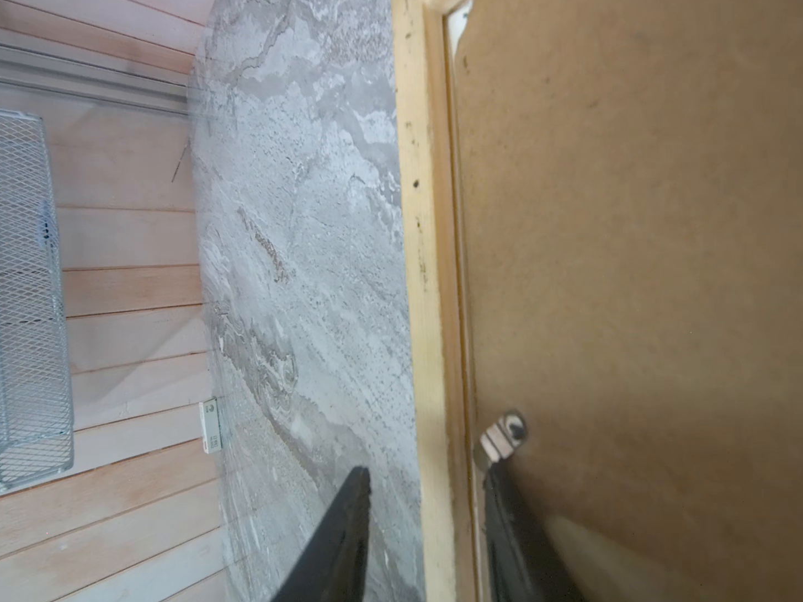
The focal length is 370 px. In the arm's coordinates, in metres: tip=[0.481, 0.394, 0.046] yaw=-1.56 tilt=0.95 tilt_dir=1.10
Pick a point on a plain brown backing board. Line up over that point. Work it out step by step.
Plain brown backing board: pixel (719, 117)
Spot straight below the gripper: (457, 468)
Gap right in the image ≈ 0.054 m
Gap up in the image ≈ 0.076 m
Image right, in the arm's axes = (cos(yaw), sin(yaw)) = (cos(-1.56), sin(-1.56)) = (0.011, -1.000)
Image up, in the arm's axes = (-sin(yaw), cos(yaw)) = (1.000, 0.011)
Move = gap right × image right + gap up × image up = 0.054 × (0.011, -1.000) + 0.076 × (1.000, 0.011) = (0.077, -0.053) m
Goal = tip + move = (0.481, 0.394) + (0.077, -0.053) = (0.558, 0.341) m
Distance to move = √(0.077² + (-0.053)²) = 0.093 m
Lined up before moving (within 0.02 m)? 0.093 ≥ 0.02, so no
